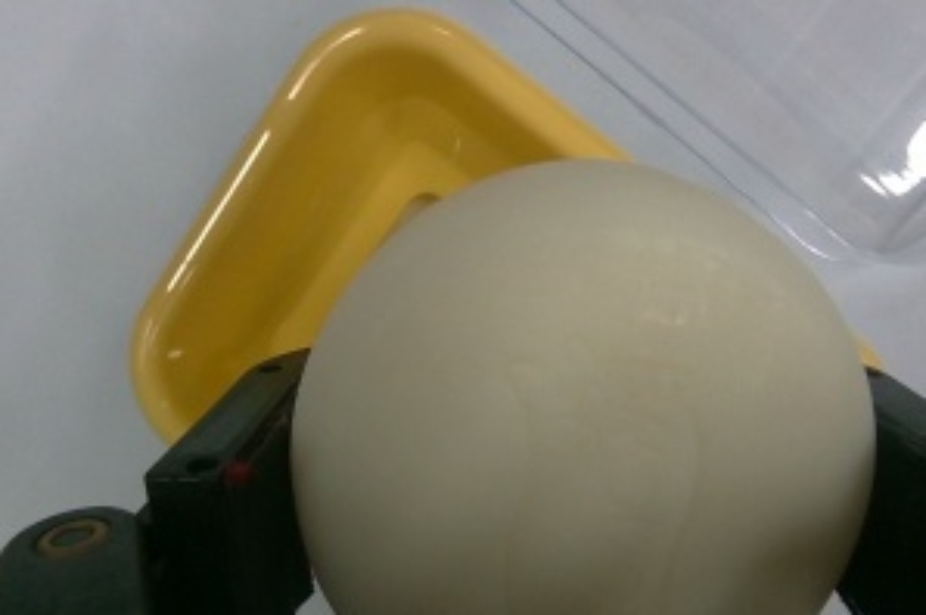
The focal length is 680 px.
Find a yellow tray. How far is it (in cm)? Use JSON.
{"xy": [402, 116], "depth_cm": 13.3}
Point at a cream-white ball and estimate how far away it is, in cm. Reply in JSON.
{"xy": [582, 445], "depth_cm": 7.0}
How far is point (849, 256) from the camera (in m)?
0.151
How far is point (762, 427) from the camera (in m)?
0.071
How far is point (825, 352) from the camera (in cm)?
7.4
